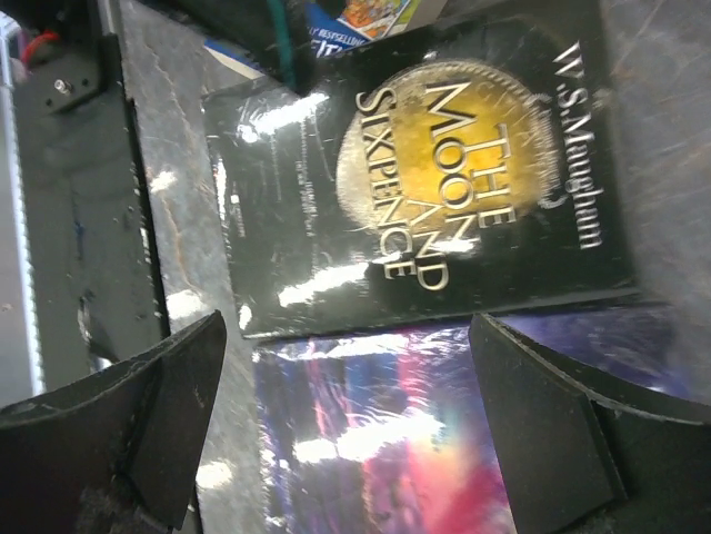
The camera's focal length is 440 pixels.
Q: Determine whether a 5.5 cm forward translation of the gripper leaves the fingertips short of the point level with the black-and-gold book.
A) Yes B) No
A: A
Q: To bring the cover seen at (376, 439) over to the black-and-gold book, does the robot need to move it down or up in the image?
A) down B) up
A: B
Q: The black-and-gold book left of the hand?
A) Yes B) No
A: B
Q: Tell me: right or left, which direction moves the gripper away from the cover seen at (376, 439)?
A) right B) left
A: B
